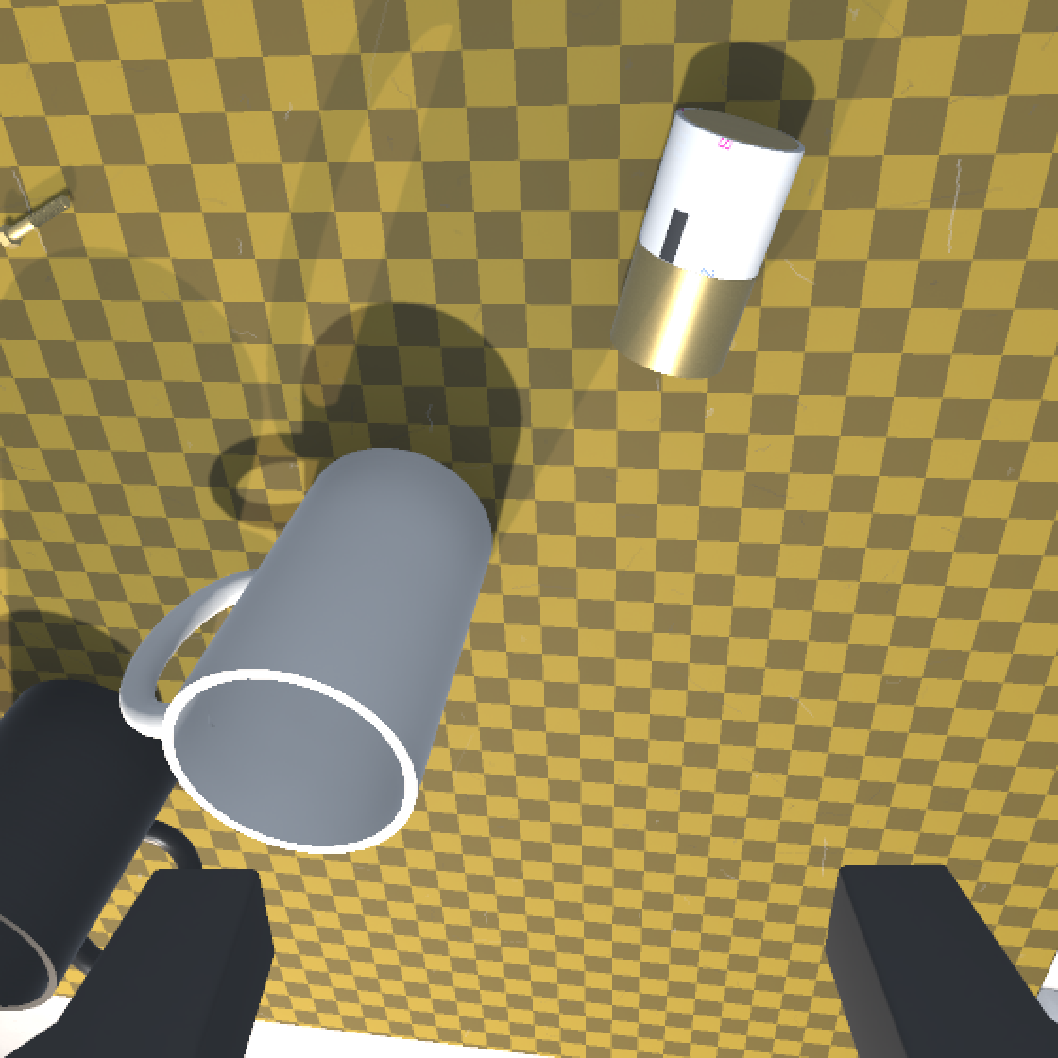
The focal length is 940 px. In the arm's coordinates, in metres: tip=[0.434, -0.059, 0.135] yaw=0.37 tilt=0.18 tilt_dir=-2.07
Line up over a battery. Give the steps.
Battery: at (703, 240)
Spot straight below the gripper: (644, 233)
Gap right in the image ~ 0.015 m
Gap up in the image ~ 0.002 m
Image right, in the arm's axes = (cos(yaw), sin(yaw)) = (cos(0.37), sin(0.37)) = (0.932, 0.362)
Image up, in the arm's axes = (-sin(yaw), cos(yaw)) = (-0.362, 0.932)
Move = gap right * image right + gap up * image up = 0.015 * (0.932, 0.362) + 0.002 * (-0.362, 0.932) = (0.013, 0.007) m
New position = tip + move = (0.434, -0.059) + (0.013, 0.007) = (0.447, -0.052) m
Length of the move = sqrt(0.013**2 + 0.007**2) = 0.015 m
Already lined up (within 0.02 m)? 0.015 < 0.02, so yes
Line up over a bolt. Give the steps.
Bolt: at (33, 221)
Spot straight below the gripper: (644, 233)
Gap right in the image ~ -0.185 m
Gap up in the image ~ -0.007 m
Image right, in the arm's axes = (cos(yaw), sin(yaw)) = (cos(0.37), sin(0.37)) = (0.932, 0.362)
Image up, in the arm's axes = (-sin(yaw), cos(yaw)) = (-0.362, 0.932)
Move = gap right * image right + gap up * image up = -0.185 * (0.932, 0.362) + (-0.007) * (-0.362, 0.932) = (-0.170, -0.073) m
New position = tip + move = (0.434, -0.059) + (-0.170, -0.073) = (0.264, -0.132) m
Length of the move = sqrt((-0.170)**2 + (-0.073)**2) = 0.185 m
Already lined up (within 0.02 m)? 0.185 >= 0.02, so no
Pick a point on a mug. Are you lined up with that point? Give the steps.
Mug: at (333, 630)
Spot straight below the gripper: (644, 233)
Gap right in the image ~ -0.072 m
Gap up in the image ~ -0.083 m
Image right, in the arm's axes = (cos(yaw), sin(yaw)) = (cos(0.37), sin(0.37)) = (0.932, 0.362)
Image up, in the arm's axes = (-sin(yaw), cos(yaw)) = (-0.362, 0.932)
Move = gap right * image right + gap up * image up = -0.072 * (0.932, 0.362) + (-0.083) * (-0.362, 0.932) = (-0.037, -0.103) m
New position = tip + move = (0.434, -0.059) + (-0.037, -0.103) = (0.397, -0.162) m
Length of the move = sqrt((-0.037)**2 + (-0.103)**2) = 0.109 m
Lined up (within 0.02 m)? 0.109 >= 0.02, so no
